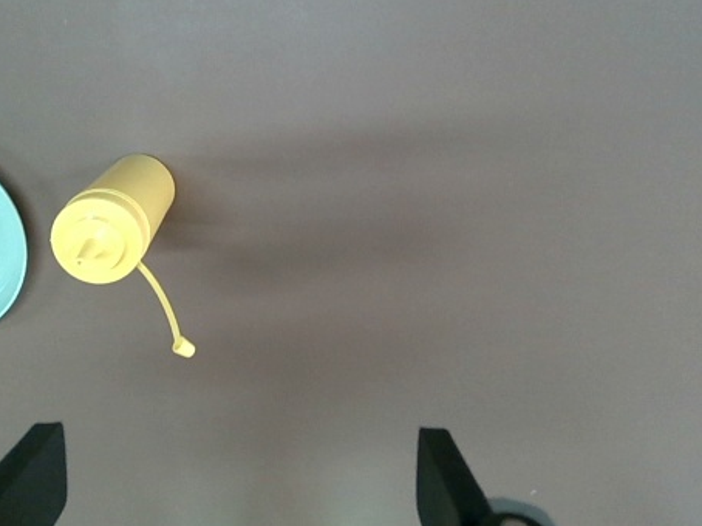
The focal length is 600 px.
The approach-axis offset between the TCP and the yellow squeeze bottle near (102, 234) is 24.0 centimetres.
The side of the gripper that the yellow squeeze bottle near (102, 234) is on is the left.
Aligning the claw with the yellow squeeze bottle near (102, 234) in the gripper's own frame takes 10.9 centimetres to the left and 2.5 centimetres up.
